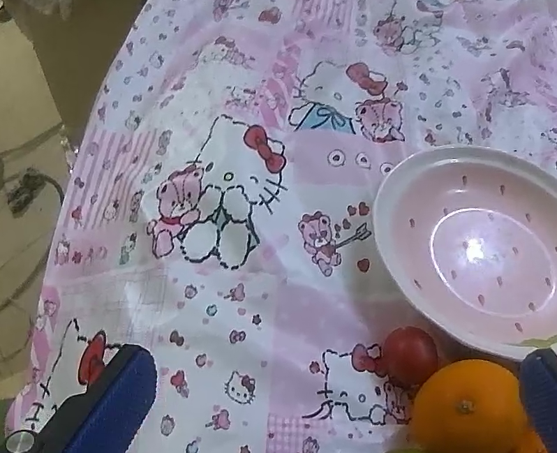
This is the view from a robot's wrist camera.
* **depth gap pixel [60, 189] vs pixel [197, 56]:** 610 millimetres
* **estimated 3D distance, pixel [421, 328] to pixel [197, 56]:** 346 millimetres
* **Euclidean pixel [463, 190]–pixel [60, 189]:** 1020 millimetres
